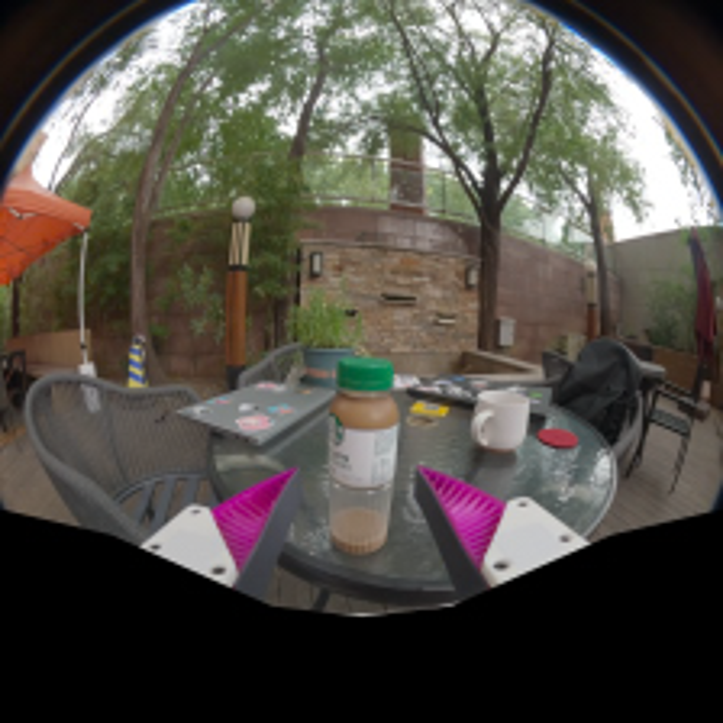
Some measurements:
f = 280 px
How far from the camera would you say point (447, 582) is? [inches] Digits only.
6.3
